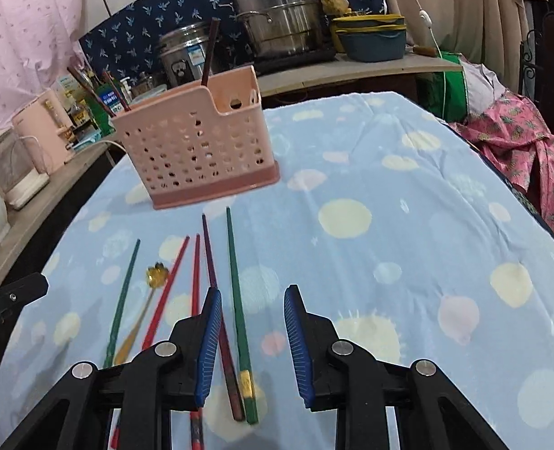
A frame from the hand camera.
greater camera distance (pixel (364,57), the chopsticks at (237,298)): pixel (364,57)
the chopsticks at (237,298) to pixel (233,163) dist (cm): 17.4
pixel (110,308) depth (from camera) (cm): 25.4
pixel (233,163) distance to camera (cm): 33.6
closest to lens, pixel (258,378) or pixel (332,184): pixel (258,378)
